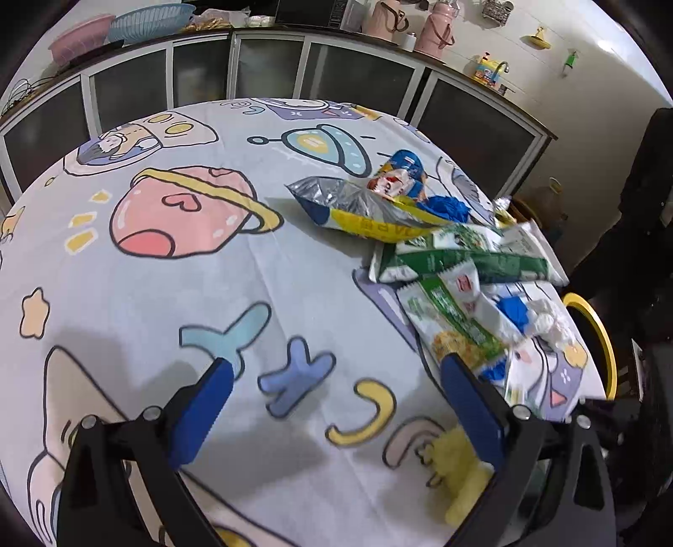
Input: The spot at pixel [200, 95] vs the spot at pixel [160, 372]: how much deeper into the scene is the first (centimetres)? Use a full sentence.
Output: Along the optical axis, the spot at pixel [200, 95] is offset behind the spot at pixel [160, 372] by 94.0 cm.
Input: Which is closer to where the photo was taken from, the spot at pixel [451, 204] or the yellow crumpled scrap at [458, 471]? Use a full sentence.
Output: Of the spot at pixel [451, 204] and the yellow crumpled scrap at [458, 471], the shallower in depth is the yellow crumpled scrap at [458, 471].
Input: Report the depth value at the spot at pixel [463, 193]. (Unit: centimetres) Use a full sentence.
Output: The camera's distance to the spot at pixel [463, 193] comes out to 36.0 cm.
Input: What's the straight distance from the spot at pixel [376, 252] over to the yellow crumpled scrap at [458, 471] (centimetres)? Use a full sentence.
Output: The vector from the spot at pixel [376, 252] to the yellow crumpled scrap at [458, 471] has a length of 18.1 cm.
Input: Which is the more distant of the spot at pixel [383, 88] and the spot at pixel [376, 252]? Use a full sentence.
Output: As for the spot at pixel [383, 88] and the spot at pixel [376, 252], the farther away is the spot at pixel [383, 88].
